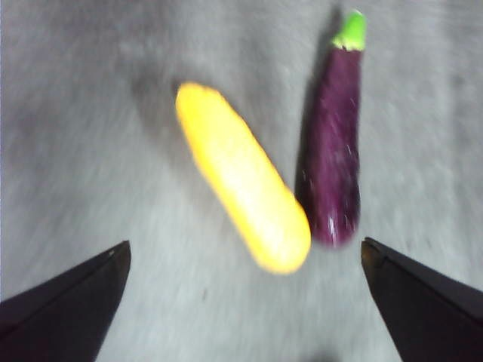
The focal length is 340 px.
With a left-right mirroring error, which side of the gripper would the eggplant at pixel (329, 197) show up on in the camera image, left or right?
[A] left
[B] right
[A]

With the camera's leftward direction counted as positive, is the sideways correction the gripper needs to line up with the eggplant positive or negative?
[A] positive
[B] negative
[B]

